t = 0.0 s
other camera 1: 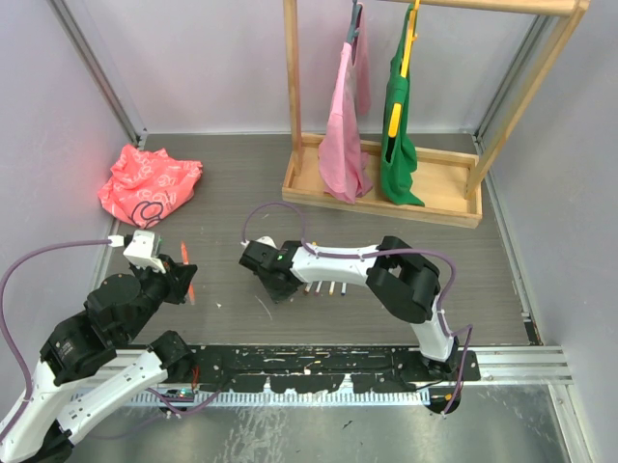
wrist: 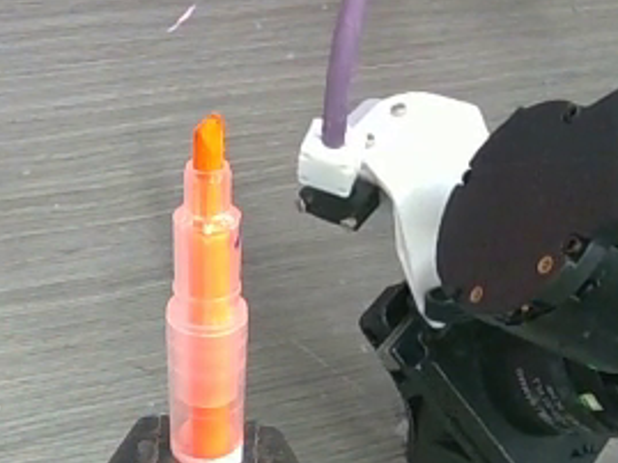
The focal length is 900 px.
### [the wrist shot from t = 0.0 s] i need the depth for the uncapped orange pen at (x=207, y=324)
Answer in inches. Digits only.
4.2

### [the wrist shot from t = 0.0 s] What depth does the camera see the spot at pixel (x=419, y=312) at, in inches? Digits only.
12.5

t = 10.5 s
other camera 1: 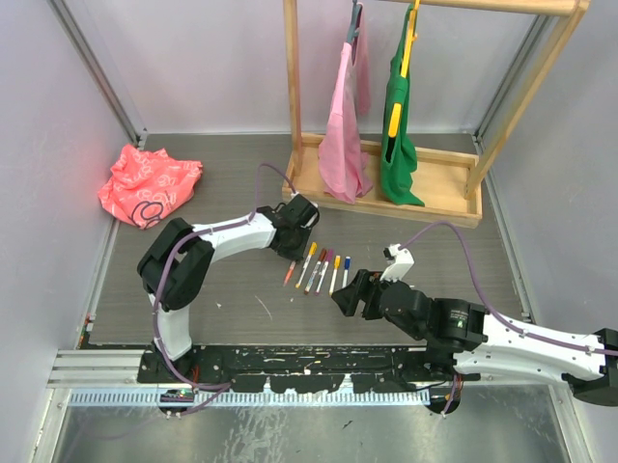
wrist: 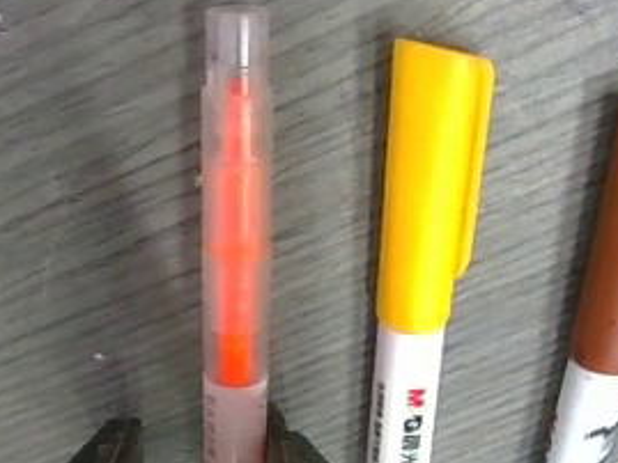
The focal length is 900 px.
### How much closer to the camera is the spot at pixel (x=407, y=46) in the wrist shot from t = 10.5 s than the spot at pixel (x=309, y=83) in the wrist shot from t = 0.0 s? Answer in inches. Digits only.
14.9

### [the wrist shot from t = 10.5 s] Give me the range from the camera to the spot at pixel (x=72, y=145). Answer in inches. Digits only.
4.9

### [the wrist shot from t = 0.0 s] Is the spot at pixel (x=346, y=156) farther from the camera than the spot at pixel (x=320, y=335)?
no

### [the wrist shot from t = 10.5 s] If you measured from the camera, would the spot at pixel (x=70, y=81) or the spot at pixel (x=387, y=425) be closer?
spot at pixel (x=70, y=81)

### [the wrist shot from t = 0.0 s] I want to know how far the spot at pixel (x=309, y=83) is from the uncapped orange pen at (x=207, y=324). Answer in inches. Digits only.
15.8

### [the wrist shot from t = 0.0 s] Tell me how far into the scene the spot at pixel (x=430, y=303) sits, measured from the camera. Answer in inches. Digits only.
11.9

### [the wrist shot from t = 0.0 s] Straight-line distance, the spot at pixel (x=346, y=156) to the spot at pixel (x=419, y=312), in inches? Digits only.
2.3

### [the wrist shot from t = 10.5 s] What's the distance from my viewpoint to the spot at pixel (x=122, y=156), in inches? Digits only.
5.0

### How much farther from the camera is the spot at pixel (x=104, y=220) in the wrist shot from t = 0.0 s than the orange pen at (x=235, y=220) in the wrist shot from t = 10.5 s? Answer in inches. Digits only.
11.8

